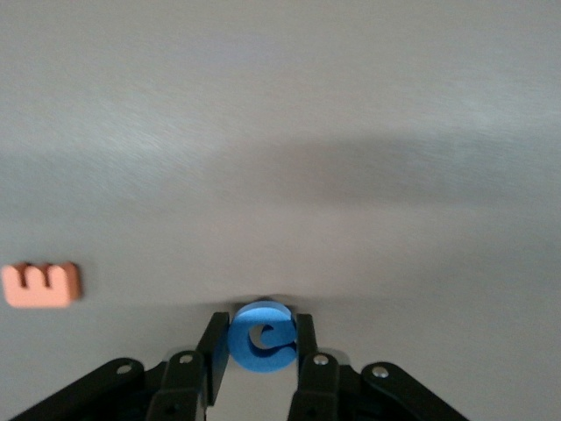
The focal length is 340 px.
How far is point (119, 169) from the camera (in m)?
0.16
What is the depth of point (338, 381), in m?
0.11
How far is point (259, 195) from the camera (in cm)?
15.8
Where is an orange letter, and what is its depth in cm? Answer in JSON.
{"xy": [42, 284], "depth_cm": 16.1}
